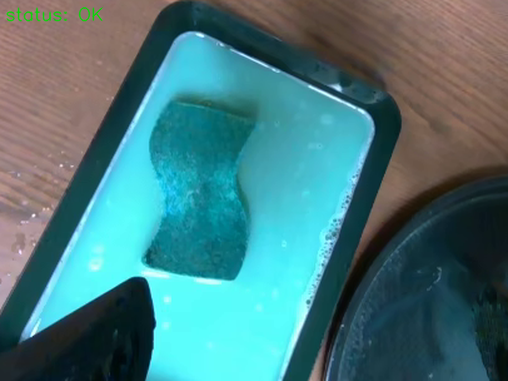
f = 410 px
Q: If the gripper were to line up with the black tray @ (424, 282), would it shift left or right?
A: Right.
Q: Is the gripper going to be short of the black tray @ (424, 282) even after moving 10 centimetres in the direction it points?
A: Yep.
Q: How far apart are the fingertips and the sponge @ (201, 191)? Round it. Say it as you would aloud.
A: Twenty centimetres.
